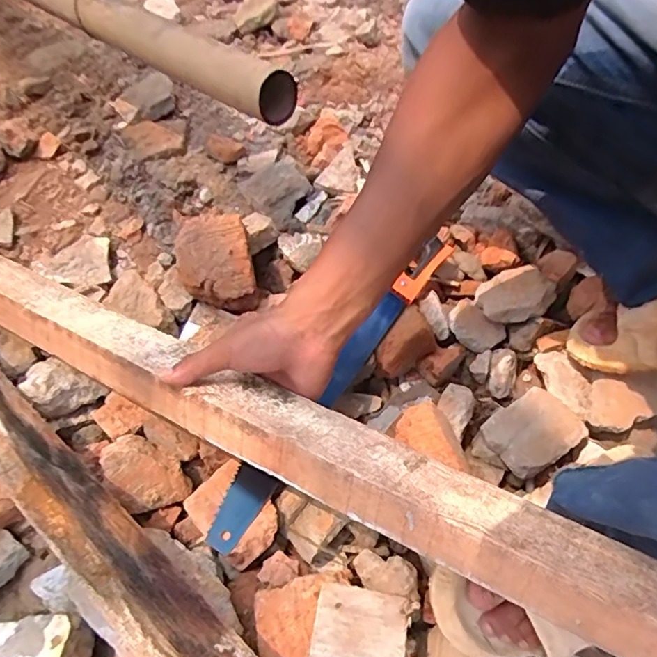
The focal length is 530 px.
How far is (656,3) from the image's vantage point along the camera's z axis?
438 millimetres

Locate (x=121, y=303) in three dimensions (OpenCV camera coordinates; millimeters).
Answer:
(-232, -24, 615)

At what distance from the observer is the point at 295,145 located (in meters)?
0.803

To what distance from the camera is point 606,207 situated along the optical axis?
1.787ft

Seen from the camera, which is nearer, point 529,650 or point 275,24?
point 529,650

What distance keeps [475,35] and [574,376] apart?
1.200 feet

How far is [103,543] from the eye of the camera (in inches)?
16.05

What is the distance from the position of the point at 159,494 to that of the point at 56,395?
152 millimetres

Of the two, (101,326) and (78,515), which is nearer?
(78,515)

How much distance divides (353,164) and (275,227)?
0.500 ft

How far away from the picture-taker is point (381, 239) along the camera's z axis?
1.304 feet

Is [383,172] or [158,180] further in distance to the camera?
[158,180]

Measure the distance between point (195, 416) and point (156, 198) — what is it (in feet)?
1.376

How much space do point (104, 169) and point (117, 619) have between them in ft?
2.020

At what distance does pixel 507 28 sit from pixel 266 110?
0.260 meters

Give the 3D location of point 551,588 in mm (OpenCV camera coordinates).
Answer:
(131, 152, 284)

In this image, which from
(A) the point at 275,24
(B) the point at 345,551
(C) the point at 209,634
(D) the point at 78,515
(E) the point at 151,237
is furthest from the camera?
(A) the point at 275,24

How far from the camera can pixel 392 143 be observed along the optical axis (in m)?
0.409

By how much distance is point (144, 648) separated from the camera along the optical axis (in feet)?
1.166

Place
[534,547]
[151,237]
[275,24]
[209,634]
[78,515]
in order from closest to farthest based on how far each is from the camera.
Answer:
[534,547] → [209,634] → [78,515] → [151,237] → [275,24]

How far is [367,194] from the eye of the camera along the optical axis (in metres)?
0.410

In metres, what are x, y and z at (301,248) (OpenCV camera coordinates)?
(-0.032, -0.094, 0.669)

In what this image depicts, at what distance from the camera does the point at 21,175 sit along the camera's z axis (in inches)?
30.83
